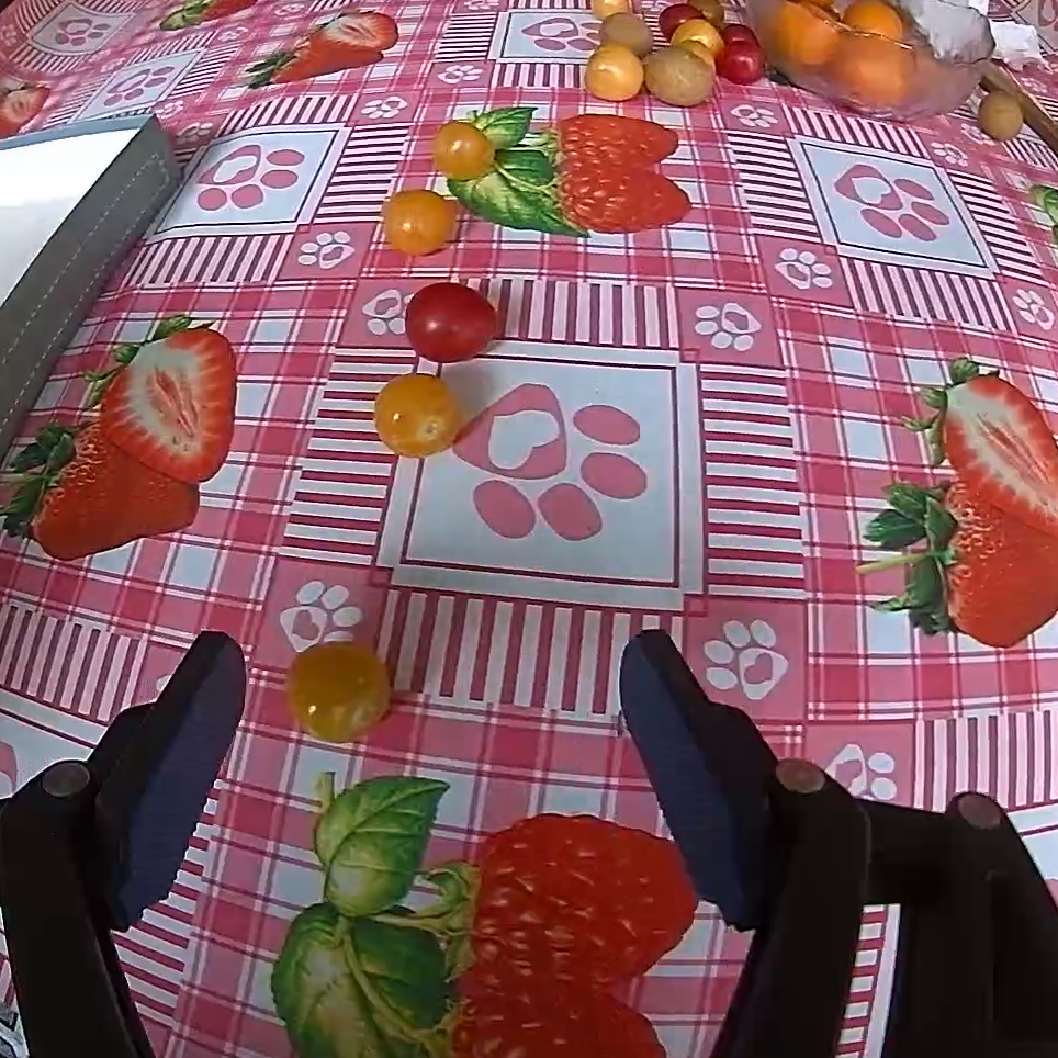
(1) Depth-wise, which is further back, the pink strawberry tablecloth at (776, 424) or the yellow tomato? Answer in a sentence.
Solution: As for the pink strawberry tablecloth and the yellow tomato, the farther away is the pink strawberry tablecloth.
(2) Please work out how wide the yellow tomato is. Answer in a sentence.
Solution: Side to side, the width of the yellow tomato is about 2.2cm.
